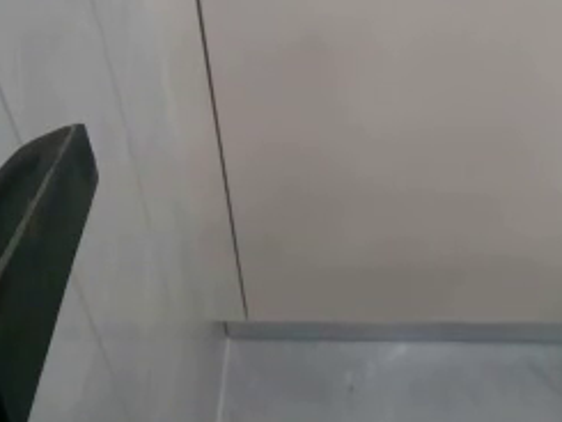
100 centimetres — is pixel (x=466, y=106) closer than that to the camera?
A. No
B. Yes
B

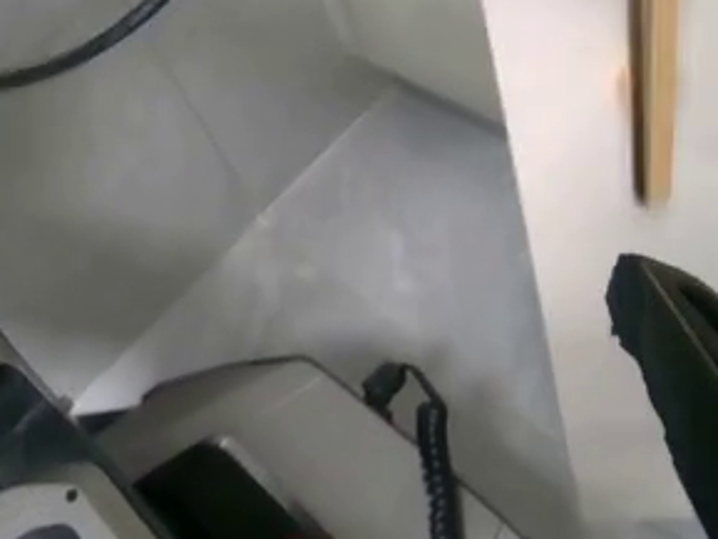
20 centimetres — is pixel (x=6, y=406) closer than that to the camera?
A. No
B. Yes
A

